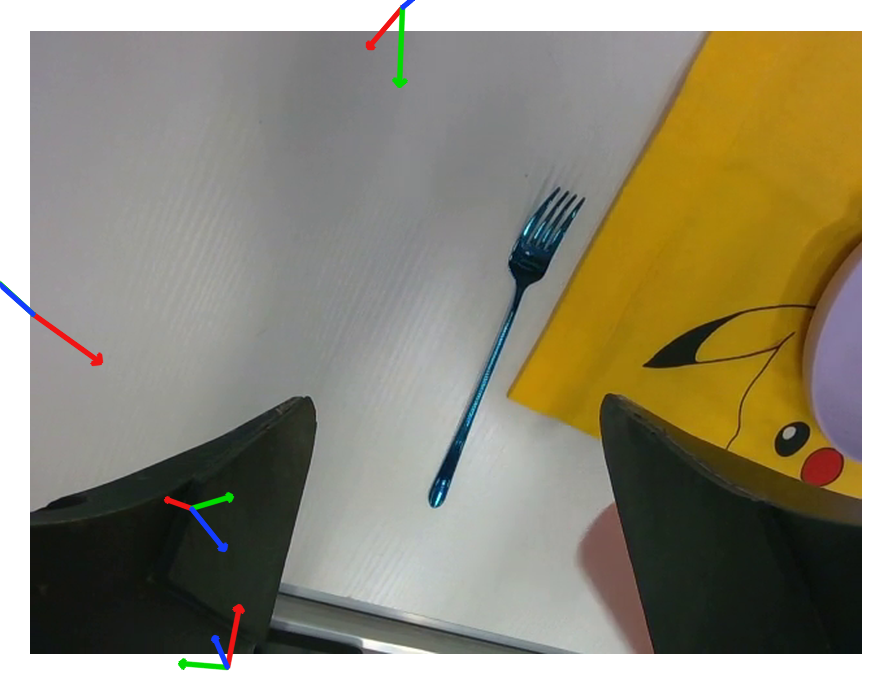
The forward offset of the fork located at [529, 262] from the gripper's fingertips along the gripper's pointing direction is 141 mm.
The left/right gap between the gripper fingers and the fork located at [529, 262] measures 42 mm right.
